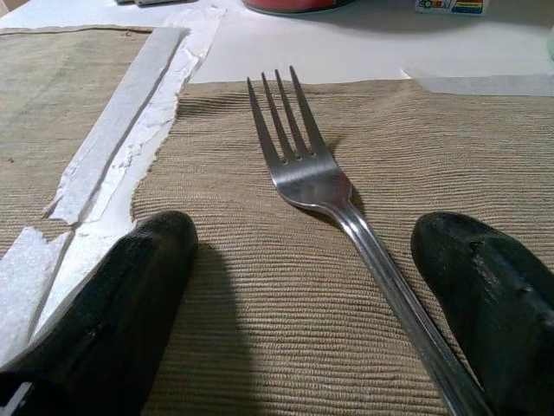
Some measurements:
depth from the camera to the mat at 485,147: 137 mm
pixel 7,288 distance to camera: 109 mm
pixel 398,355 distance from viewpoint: 85 mm
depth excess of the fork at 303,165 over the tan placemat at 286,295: 37 mm
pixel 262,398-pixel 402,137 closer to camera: pixel 262,398
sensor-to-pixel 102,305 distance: 61 mm
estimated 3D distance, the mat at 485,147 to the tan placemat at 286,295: 102 mm
